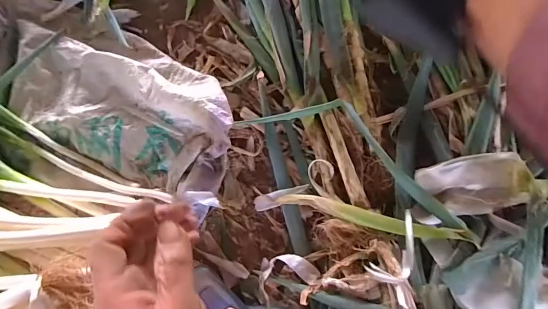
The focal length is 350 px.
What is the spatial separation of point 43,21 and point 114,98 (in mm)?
286

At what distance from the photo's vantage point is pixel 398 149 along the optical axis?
2.169 feet

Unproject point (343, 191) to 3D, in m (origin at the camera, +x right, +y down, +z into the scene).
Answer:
(0.134, 0.070, 0.666)

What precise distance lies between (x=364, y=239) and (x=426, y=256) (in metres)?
0.11

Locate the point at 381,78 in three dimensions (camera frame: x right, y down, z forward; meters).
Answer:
(0.219, -0.154, 0.706)

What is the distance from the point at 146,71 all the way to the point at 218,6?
222mm

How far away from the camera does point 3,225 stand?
71.1 cm

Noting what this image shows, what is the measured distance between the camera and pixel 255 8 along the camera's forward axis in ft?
2.43

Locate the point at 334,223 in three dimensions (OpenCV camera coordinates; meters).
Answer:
(0.111, 0.127, 0.638)

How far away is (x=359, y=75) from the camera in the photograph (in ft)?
2.22

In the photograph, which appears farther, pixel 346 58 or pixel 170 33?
pixel 170 33

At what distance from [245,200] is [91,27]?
55.3cm

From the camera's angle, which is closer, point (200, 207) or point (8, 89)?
point (200, 207)

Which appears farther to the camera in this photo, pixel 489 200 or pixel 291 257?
pixel 291 257

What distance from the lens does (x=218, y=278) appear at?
702 millimetres

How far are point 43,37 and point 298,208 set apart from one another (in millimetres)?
704

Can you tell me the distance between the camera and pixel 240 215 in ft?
2.39

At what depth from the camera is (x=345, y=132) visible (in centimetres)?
67.3

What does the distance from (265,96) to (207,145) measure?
162mm

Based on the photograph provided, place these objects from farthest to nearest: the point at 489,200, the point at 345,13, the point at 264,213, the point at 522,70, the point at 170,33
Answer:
the point at 170,33 → the point at 264,213 → the point at 345,13 → the point at 489,200 → the point at 522,70

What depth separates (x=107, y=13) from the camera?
0.78m

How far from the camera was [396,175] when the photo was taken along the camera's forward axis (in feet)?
2.03

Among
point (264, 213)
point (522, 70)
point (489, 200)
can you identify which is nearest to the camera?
point (522, 70)
